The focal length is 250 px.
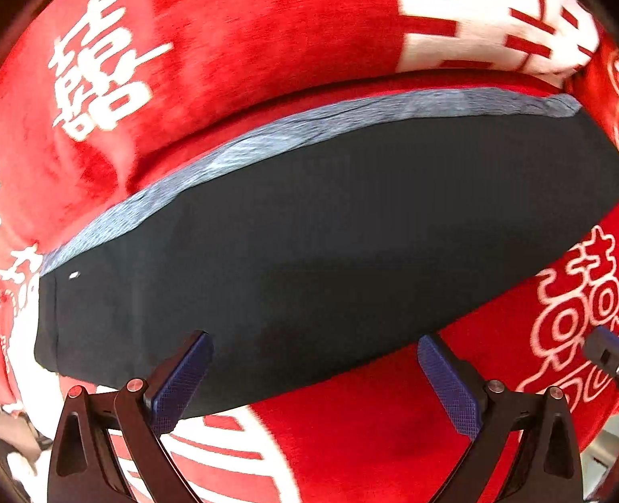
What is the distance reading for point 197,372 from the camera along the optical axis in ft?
0.306

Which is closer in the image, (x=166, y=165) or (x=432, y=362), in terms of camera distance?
(x=432, y=362)

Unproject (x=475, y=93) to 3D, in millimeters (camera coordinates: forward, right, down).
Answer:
(174, 172, -167)

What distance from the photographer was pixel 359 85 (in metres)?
0.208

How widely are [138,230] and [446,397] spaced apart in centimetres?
29.1

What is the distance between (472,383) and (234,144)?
23.2 cm

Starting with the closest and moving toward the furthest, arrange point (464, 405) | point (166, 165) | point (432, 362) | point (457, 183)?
point (464, 405), point (432, 362), point (457, 183), point (166, 165)

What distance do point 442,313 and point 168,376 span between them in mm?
152

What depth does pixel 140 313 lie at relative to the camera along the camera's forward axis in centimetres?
19.0

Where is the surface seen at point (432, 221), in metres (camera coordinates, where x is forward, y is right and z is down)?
(0.157, 0.086, -0.022)

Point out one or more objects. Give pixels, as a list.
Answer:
- red plush cloth [272, 67]
- pants [312, 248]

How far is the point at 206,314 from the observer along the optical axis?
0.172m

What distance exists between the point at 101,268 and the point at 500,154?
0.444 m

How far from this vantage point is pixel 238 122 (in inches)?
8.69

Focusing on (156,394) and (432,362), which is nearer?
(156,394)

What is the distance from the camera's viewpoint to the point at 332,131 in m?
0.193

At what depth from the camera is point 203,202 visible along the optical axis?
7.96 inches

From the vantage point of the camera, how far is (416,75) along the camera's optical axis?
0.659 ft
